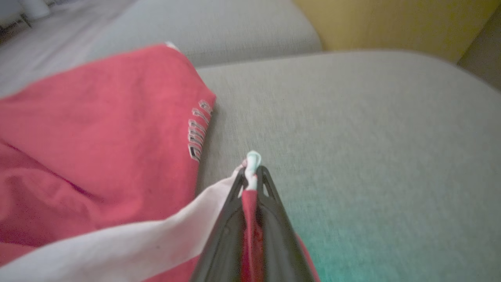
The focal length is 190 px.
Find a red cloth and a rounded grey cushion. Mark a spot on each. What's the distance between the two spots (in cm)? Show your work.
Red cloth: pixel (100, 152), depth ~ 11.1 cm
Rounded grey cushion: pixel (221, 31), depth ~ 40.6 cm
Difference in the image plane ~ 26.3 cm
Depth difference = 40.6 - 11.1 = 29.5 cm
Straight-line distance = sqrt(difference in the image plane**2 + depth difference**2) = sqrt(26.3**2 + 29.5**2) = 39.5 cm
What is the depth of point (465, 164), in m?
0.146
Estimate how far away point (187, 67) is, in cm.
17.6
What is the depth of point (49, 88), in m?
0.142
